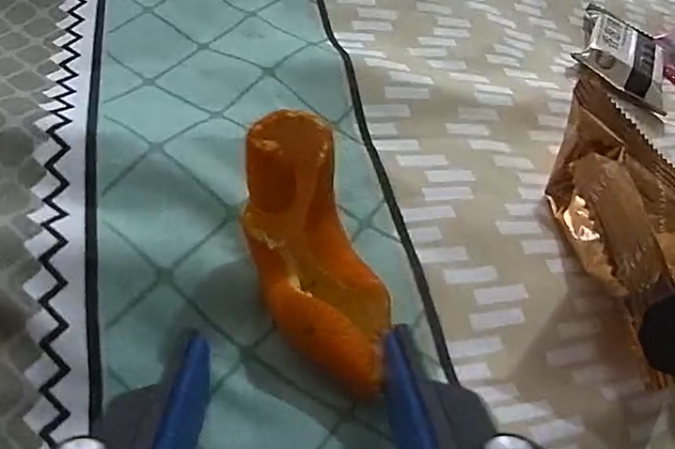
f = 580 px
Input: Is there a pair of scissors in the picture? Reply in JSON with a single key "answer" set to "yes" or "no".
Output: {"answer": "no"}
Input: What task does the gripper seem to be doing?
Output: It seems to be reaching for the orange peel to pick it up off the patterned cloth.
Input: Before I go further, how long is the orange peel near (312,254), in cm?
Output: It comes to about 6.7cm.
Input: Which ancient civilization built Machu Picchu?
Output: The Inca
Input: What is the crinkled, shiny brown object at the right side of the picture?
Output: A snack wrapper
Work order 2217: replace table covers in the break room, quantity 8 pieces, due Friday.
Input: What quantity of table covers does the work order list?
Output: 8 pieces
